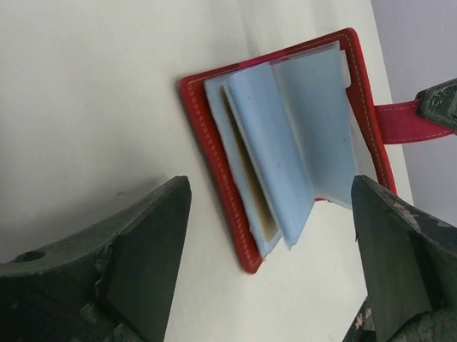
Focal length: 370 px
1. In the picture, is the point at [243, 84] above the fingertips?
Yes.
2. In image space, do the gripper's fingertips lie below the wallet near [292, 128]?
Yes.
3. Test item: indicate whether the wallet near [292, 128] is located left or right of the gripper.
For the wallet near [292, 128], it's right.
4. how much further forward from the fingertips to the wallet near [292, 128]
Close to 5.4 centimetres.
